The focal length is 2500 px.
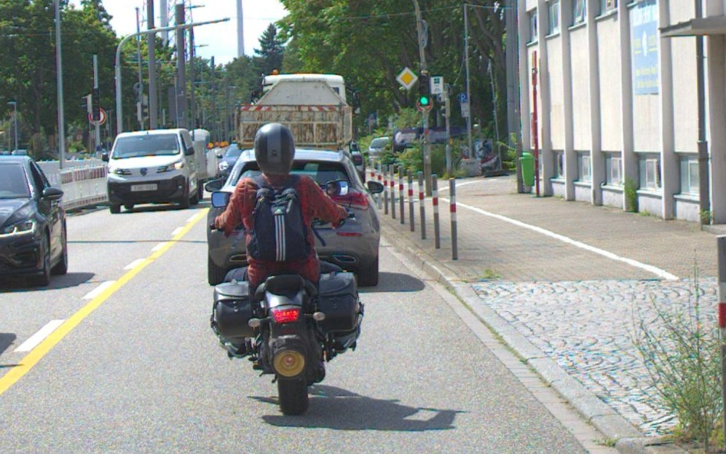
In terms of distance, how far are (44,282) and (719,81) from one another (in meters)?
12.2

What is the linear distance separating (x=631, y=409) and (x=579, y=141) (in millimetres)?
39323

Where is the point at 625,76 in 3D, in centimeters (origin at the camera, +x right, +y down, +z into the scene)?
(482, -275, 4596)

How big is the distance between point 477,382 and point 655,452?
4.38 metres

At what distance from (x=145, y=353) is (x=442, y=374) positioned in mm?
2369

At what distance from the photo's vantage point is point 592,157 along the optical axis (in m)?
50.8

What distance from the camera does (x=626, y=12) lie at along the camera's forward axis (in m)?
46.3

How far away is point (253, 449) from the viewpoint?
12.7 m

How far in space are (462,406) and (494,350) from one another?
150 inches

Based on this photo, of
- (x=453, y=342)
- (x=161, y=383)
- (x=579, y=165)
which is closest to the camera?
(x=161, y=383)

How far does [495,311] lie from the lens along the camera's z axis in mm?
22444

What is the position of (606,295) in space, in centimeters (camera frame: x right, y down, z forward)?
(226, 63, 2321)

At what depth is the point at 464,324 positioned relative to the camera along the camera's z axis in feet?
67.8

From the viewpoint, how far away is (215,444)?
12942mm

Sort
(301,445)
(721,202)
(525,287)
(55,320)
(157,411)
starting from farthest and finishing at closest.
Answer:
(721,202), (525,287), (55,320), (157,411), (301,445)

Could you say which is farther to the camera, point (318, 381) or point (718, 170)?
point (718, 170)

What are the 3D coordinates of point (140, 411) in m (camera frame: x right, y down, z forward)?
(-1.27, 1.05, 14.28)

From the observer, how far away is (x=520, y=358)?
1790 centimetres

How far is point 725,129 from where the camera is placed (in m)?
33.5

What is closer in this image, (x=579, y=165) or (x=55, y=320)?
(x=55, y=320)

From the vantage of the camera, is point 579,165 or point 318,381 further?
point 579,165

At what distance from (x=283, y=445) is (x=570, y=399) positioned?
9.55 feet

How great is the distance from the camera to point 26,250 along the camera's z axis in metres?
26.3
